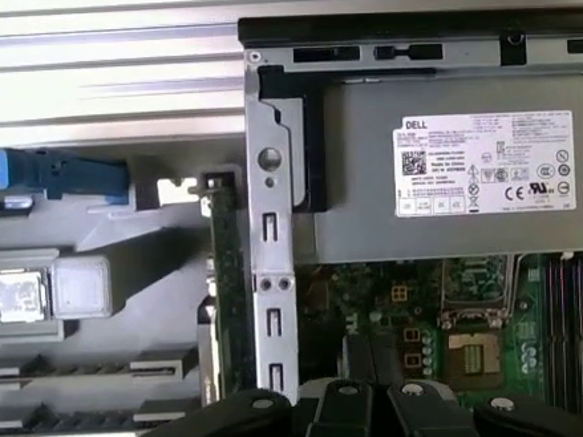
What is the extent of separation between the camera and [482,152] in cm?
21.8

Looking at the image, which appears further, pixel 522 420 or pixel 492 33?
pixel 492 33

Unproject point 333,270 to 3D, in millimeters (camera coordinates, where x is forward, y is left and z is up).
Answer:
(366, -30, -36)

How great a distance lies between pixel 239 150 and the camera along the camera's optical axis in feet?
1.246

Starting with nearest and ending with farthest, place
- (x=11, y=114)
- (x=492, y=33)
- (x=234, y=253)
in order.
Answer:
(x=492, y=33)
(x=234, y=253)
(x=11, y=114)

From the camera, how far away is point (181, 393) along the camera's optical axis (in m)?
0.385

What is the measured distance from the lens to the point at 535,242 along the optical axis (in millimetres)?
219

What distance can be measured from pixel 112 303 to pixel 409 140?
0.498 feet

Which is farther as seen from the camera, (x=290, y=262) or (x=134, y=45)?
(x=134, y=45)

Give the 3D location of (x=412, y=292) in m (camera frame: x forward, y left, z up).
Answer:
(0.365, -0.085, -0.052)

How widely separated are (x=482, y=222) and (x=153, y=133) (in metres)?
0.253

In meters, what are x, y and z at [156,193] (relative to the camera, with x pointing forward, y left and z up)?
(0.374, 0.094, 0.018)

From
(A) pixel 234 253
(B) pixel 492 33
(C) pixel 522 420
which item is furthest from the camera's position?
(A) pixel 234 253

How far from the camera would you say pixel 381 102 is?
0.219m

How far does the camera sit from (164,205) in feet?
1.247

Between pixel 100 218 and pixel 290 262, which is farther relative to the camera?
pixel 100 218

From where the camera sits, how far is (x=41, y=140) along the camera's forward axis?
0.390 m

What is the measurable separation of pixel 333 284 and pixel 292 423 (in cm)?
26.1

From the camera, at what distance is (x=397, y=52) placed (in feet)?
0.680

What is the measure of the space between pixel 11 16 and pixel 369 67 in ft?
1.006

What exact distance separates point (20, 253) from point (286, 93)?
0.859 feet

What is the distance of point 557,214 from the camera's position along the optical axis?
21.7 centimetres

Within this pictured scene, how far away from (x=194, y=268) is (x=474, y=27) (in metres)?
0.254
